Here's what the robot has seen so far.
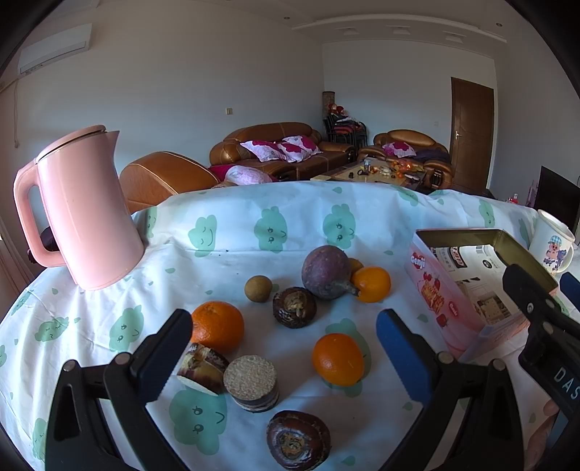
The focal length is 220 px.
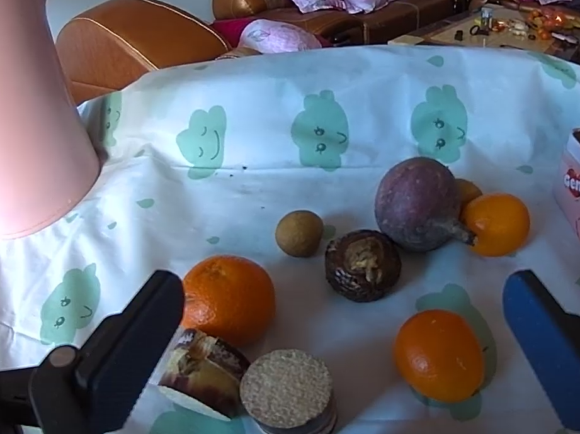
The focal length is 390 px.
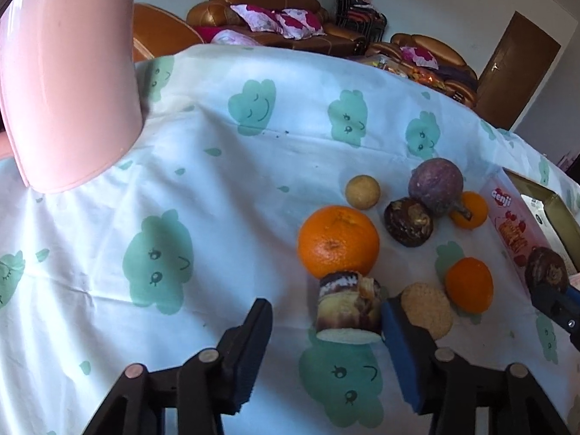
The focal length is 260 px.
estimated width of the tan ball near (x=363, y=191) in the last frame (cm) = 3
